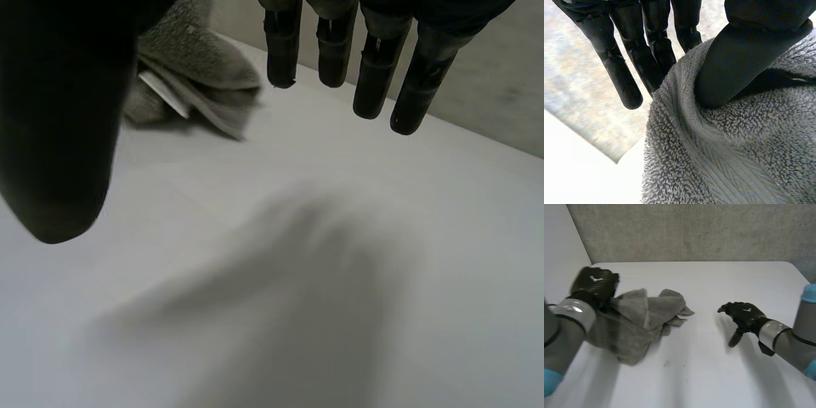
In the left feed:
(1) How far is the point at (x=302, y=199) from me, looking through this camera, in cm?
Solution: The distance between the lens and the point at (x=302, y=199) is 33.3 centimeters.
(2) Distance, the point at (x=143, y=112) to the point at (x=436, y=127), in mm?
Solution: Going straight from the point at (x=143, y=112) to the point at (x=436, y=127) covers 445 millimeters.
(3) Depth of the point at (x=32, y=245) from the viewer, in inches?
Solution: Measured from the camera, the point at (x=32, y=245) is 9.6 inches away.
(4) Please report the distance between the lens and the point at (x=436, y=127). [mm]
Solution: The range from the camera to the point at (x=436, y=127) is 540 millimeters.
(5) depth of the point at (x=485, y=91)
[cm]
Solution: The camera is separated from the point at (x=485, y=91) by 54.8 centimeters.
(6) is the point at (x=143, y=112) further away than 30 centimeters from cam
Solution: yep
